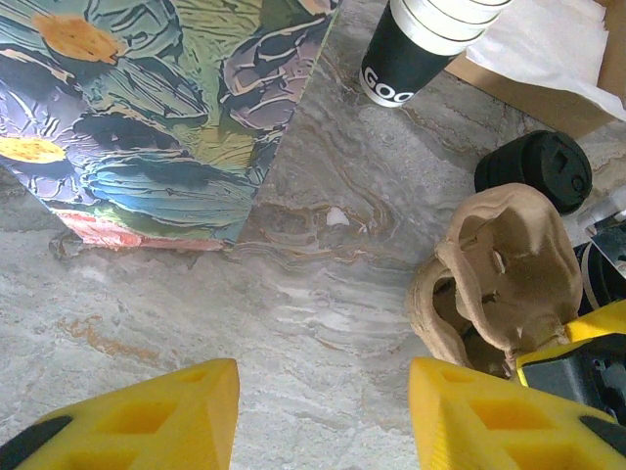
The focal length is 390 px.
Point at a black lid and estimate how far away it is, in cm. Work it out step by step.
Location: (555, 164)
Edges: (531, 144), (587, 195)
Size in the image = sqrt((587 - 531)^2 + (195 - 144)^2) = 76 px
True size: about 7.5 cm
Distance = focal length * true size / size in the image = 390 * 7.5 / 76 = 38.5 cm
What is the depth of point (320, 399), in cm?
30.4
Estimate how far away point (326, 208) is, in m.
0.351
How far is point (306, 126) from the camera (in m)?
0.368
